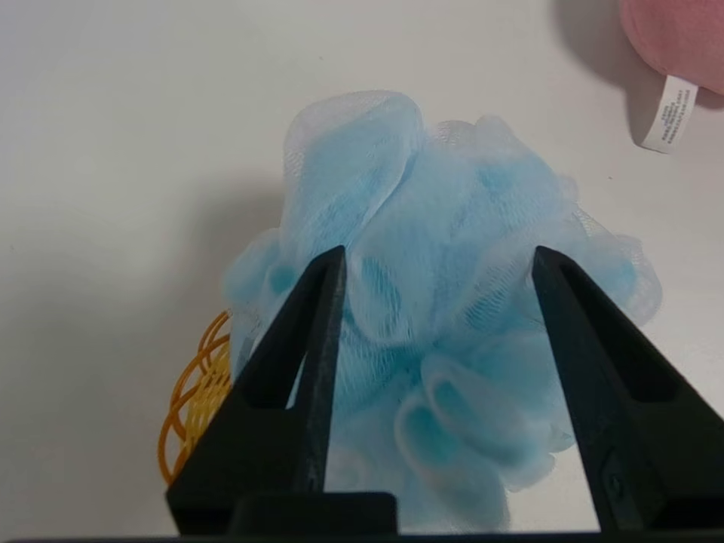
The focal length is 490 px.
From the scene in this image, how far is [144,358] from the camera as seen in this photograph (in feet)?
0.894

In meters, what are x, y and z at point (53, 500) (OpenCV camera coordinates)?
(-0.158, 0.118, 0.261)

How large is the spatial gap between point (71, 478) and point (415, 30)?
321mm

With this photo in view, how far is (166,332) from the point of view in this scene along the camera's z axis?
10.82 inches

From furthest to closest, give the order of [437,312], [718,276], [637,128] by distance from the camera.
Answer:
[637,128], [718,276], [437,312]

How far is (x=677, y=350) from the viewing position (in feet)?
0.827

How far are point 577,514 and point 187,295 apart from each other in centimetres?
23.8

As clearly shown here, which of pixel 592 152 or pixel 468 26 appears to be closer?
pixel 592 152

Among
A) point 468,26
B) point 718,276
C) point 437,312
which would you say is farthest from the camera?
point 468,26

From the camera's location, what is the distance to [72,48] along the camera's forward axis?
12.47 inches

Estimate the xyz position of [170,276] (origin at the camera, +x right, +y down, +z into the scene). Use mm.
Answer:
(-107, 3, 281)

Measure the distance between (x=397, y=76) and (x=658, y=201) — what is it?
0.173 meters

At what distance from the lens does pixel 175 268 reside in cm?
28.2

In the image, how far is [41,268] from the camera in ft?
0.943

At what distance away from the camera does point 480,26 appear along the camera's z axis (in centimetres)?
30.2

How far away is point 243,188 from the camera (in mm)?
290

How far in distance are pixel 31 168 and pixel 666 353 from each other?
38.0 cm

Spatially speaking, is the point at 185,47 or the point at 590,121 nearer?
the point at 590,121

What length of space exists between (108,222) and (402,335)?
0.217 m

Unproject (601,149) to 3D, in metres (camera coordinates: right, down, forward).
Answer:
(0.143, -0.073, 0.279)

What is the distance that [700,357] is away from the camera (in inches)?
9.85

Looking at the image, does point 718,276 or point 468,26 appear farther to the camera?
point 468,26

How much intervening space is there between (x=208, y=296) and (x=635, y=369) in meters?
0.232
